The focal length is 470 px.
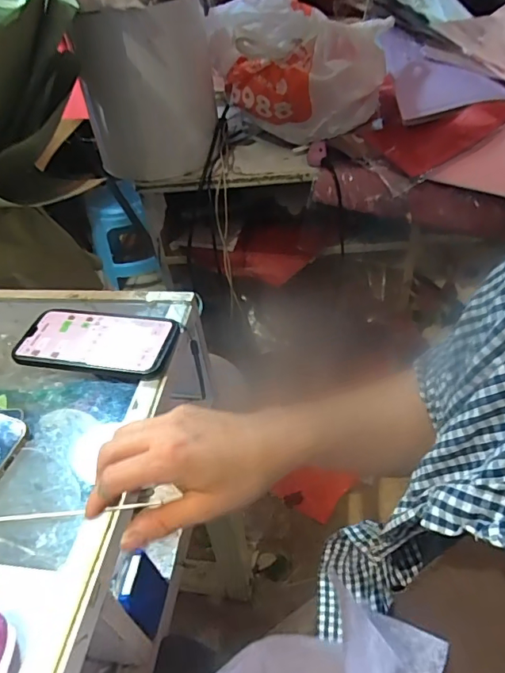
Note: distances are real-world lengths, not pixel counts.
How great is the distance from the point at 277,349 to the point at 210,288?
0.20 meters

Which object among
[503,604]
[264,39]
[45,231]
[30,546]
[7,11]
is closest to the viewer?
[503,604]

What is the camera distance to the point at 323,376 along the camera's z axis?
104.2 cm

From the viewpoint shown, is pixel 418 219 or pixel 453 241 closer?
pixel 418 219

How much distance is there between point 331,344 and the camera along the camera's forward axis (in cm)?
102.6

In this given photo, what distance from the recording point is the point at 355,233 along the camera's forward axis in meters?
0.89

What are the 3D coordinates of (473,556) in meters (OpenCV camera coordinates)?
(0.110, 0.110, 0.238)

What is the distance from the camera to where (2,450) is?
1.267 ft

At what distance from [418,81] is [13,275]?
76.0 cm

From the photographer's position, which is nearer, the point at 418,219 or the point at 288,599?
the point at 418,219

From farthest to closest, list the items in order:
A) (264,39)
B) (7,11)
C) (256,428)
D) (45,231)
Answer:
(45,231) → (264,39) → (7,11) → (256,428)

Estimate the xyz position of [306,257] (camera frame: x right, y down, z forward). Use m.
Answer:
(0.102, -0.151, 0.883)

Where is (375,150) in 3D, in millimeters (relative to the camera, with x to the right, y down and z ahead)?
(208, -316, 785)

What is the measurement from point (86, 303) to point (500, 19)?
1.08 meters

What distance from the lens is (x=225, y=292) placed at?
3.262ft

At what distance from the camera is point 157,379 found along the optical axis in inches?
17.42

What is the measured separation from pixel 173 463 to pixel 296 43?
0.67m

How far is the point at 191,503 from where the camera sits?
0.29m

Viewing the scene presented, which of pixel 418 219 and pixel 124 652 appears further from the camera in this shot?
pixel 418 219

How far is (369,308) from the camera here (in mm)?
999

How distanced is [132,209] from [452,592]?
163.4cm

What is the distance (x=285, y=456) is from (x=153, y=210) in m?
0.70

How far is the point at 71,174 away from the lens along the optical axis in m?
1.76
